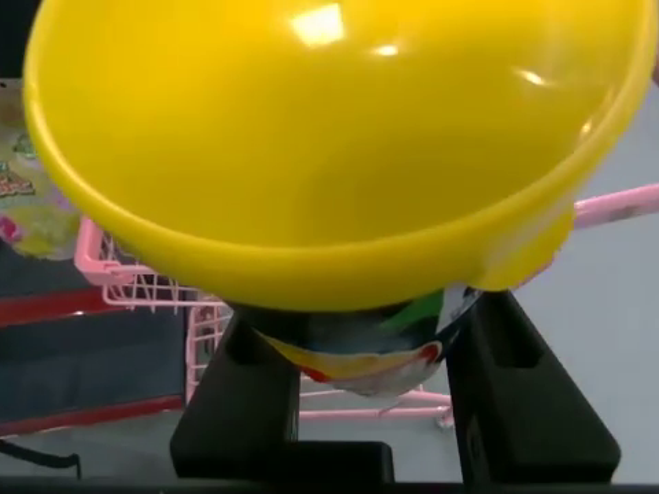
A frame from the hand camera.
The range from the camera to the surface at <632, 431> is 115.2 cm.
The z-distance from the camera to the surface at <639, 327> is 131.4 cm.
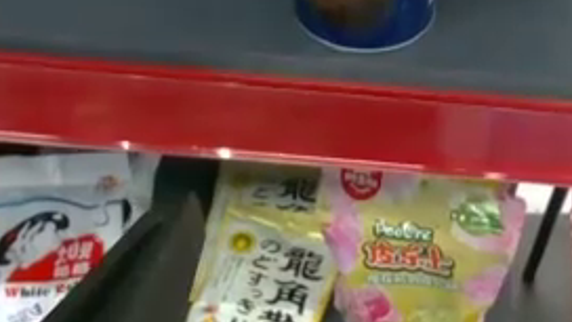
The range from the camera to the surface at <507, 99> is 29.8 cm.
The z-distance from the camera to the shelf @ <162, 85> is 32.0 cm.
